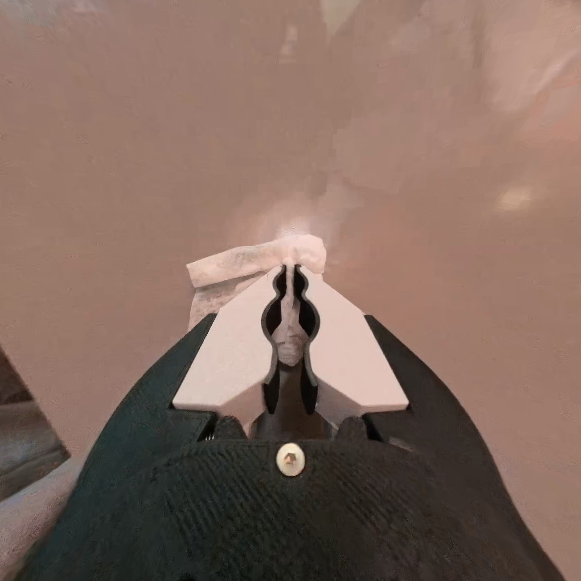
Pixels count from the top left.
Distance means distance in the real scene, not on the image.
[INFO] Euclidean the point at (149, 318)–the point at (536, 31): 16 in
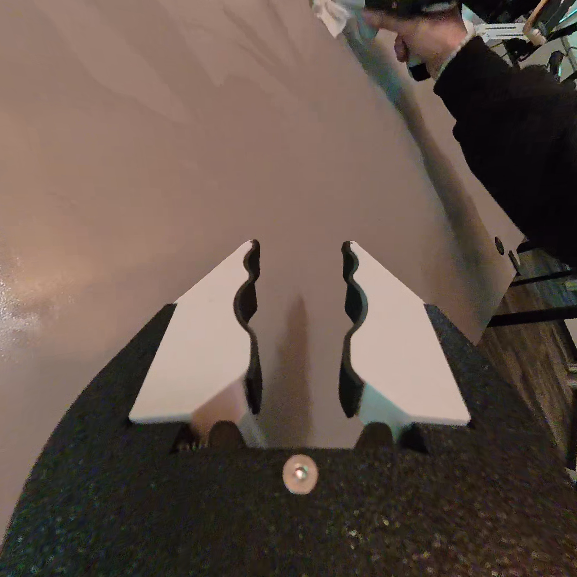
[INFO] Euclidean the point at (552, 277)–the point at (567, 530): 80 in
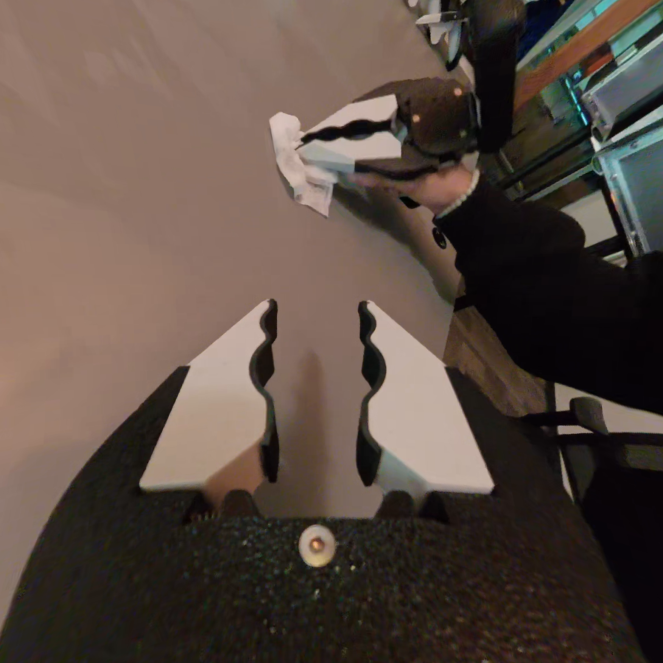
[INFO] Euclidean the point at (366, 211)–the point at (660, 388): 13 in
